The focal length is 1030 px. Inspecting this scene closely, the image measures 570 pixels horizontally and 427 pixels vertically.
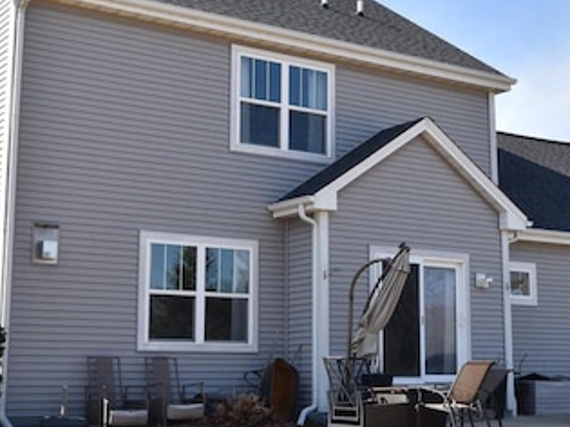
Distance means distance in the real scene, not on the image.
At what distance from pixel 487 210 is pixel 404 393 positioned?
16.7ft

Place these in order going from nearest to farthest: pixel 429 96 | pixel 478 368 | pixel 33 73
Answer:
1. pixel 478 368
2. pixel 33 73
3. pixel 429 96

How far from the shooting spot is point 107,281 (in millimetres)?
13721

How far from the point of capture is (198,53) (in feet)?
48.6

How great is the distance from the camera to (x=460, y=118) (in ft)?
57.5

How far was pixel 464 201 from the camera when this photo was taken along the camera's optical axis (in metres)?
15.9

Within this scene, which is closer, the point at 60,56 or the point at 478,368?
the point at 478,368

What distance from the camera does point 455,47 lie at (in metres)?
18.5

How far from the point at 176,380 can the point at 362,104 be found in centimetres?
536

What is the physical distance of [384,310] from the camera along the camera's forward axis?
1274cm

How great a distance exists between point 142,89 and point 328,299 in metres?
3.89

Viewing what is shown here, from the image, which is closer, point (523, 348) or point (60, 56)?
point (60, 56)

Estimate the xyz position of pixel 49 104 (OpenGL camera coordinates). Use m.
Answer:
(-3.10, 1.44, -13.60)

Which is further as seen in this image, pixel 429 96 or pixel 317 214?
pixel 429 96

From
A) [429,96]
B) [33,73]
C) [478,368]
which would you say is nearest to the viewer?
[478,368]

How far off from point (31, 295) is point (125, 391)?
174 centimetres

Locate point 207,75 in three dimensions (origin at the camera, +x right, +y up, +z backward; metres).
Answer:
(-1.13, 2.00, -14.87)

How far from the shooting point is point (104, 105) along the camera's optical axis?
14.0m

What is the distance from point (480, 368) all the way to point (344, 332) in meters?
3.31

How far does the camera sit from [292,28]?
15.5 metres

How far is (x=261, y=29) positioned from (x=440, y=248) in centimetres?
422

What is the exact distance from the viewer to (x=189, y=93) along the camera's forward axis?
1467 cm

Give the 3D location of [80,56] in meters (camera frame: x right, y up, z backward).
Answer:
(-2.76, 2.11, -13.88)
